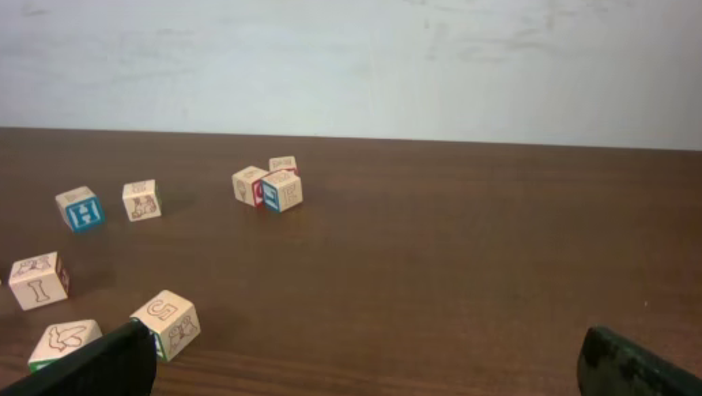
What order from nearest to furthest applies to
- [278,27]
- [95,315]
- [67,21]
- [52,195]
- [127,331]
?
[127,331]
[95,315]
[52,195]
[278,27]
[67,21]

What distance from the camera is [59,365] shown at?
7.3cm

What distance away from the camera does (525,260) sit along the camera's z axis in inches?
15.18

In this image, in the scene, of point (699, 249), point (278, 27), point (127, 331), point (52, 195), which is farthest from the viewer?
point (278, 27)

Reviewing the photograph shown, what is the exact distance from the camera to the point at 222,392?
11.14 inches

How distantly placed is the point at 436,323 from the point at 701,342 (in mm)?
185

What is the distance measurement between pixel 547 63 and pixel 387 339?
414 mm

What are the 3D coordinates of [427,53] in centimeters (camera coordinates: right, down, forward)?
(9.8, -18.5, 55.6)

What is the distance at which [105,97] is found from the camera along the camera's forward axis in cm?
65.9

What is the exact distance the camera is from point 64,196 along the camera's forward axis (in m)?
0.446

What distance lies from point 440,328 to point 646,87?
0.442m

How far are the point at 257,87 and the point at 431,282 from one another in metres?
0.390

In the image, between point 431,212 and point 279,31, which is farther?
point 279,31

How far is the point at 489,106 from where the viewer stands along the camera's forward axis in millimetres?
581

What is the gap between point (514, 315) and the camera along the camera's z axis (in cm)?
33.1

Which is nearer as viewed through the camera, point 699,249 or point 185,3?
point 699,249

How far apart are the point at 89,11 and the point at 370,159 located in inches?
16.96

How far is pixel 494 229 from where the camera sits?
0.426 meters

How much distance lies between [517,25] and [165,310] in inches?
19.16

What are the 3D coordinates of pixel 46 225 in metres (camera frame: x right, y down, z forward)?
(-0.311, 0.028, 0.458)

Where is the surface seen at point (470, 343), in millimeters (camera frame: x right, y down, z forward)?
(84, 102, 309)

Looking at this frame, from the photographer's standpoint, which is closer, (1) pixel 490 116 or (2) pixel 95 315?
(2) pixel 95 315

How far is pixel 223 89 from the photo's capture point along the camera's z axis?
0.625m
